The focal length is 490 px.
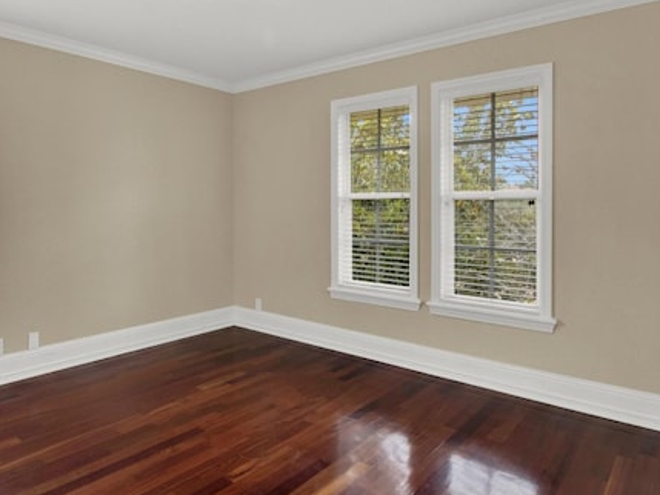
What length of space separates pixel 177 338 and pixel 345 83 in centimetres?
299

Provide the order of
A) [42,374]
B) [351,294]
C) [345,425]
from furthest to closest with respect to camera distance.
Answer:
[351,294] → [42,374] → [345,425]

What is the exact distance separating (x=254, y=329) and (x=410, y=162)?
244cm

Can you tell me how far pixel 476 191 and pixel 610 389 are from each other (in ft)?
5.19

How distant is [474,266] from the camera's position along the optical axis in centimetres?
402

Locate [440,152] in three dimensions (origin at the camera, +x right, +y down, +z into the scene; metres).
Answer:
(0.87, -0.77, 4.05)

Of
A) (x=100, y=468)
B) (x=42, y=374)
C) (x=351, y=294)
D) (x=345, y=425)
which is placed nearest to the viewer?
(x=100, y=468)

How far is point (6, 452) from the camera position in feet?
8.37

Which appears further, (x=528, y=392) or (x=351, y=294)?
(x=351, y=294)

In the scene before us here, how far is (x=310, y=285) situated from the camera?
193 inches

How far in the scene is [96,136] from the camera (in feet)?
13.2

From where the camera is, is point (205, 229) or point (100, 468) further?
point (205, 229)

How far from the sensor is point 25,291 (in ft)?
11.8

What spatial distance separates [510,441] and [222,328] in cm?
315

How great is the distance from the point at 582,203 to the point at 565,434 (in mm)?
1481

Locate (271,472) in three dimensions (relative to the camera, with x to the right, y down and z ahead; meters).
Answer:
(-0.31, 1.15, 2.54)

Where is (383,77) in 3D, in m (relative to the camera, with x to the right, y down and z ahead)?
(0.46, -1.50, 4.31)

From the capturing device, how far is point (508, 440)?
3085 mm

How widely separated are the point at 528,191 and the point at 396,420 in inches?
73.7

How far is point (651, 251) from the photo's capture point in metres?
3.34

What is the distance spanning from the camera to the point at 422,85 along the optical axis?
13.5 feet

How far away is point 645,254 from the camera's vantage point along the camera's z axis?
11.0 feet

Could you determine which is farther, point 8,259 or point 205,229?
point 205,229
